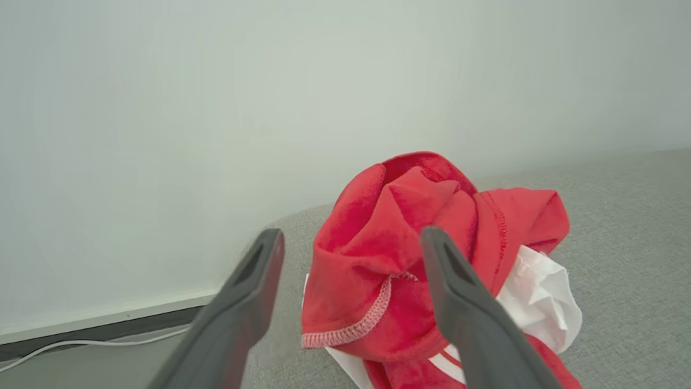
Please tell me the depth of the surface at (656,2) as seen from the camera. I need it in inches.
About 17.1 in.
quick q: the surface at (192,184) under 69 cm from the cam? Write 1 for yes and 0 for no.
1
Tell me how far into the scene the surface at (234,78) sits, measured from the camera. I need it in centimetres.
42.3 cm.
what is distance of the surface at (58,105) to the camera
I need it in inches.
Estimated at 15.3 in.
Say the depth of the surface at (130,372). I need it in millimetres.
It's roughly 473 mm from the lens.
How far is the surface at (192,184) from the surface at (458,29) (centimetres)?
It comes to 39.7 cm.
